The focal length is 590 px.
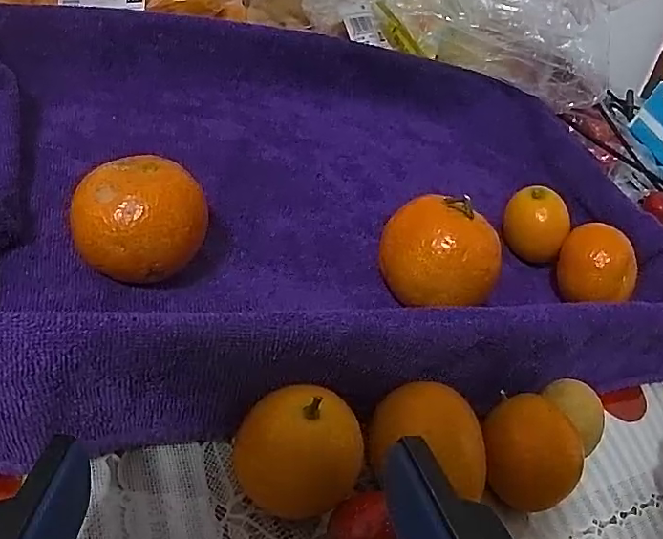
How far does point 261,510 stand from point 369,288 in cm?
9.5

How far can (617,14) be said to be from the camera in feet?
1.900

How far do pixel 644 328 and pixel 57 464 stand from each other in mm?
208

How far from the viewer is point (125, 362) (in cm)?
12.3

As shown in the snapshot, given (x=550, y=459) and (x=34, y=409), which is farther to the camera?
(x=550, y=459)

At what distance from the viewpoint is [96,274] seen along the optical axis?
0.172 m

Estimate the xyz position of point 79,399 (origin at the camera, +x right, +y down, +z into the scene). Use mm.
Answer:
(-56, 29, 121)

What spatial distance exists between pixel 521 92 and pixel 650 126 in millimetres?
167

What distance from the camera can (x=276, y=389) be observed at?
0.139 m

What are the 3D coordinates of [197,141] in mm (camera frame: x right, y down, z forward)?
(-57, -56, 246)

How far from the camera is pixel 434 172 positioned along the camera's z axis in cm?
29.9

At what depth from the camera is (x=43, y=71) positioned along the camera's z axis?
0.239 metres

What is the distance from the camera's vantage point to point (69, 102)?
0.786 ft

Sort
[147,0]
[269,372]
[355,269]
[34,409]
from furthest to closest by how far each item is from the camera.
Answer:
[147,0] → [355,269] → [269,372] → [34,409]

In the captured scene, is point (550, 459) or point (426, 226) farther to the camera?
point (426, 226)

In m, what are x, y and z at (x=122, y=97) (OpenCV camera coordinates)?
(-0.096, -0.083, 0.256)

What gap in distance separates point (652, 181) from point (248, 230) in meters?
0.334

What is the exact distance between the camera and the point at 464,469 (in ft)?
0.465

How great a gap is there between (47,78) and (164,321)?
0.178m

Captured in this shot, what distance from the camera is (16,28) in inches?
9.06

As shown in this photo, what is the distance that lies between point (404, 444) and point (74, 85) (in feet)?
0.742

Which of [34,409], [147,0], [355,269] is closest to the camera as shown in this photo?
[34,409]

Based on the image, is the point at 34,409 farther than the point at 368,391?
No
